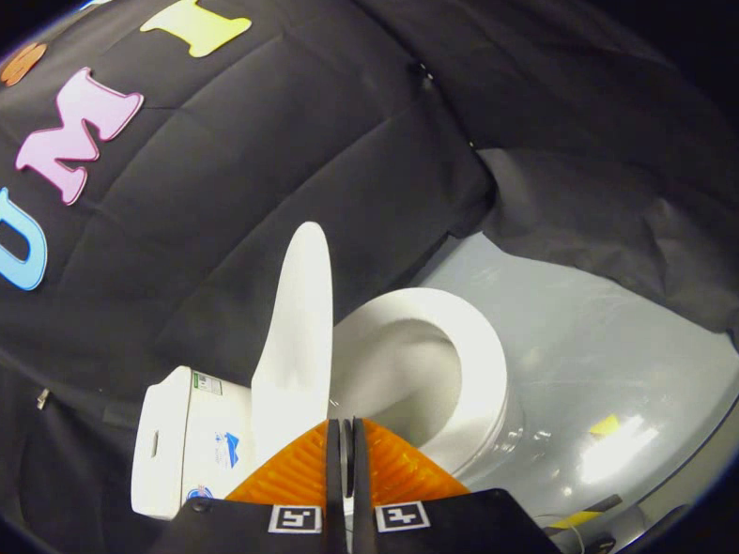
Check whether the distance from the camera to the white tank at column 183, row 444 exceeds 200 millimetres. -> yes
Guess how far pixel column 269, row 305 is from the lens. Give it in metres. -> It's roughly 0.927 metres from the lens.
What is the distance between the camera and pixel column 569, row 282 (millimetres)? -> Estimated at 778 millimetres.
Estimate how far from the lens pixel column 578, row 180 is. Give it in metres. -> It's about 0.615 metres away.
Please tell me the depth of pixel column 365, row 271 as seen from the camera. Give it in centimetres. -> It's 100.9 centimetres away.
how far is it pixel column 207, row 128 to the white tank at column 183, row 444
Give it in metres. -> approx 0.767 metres
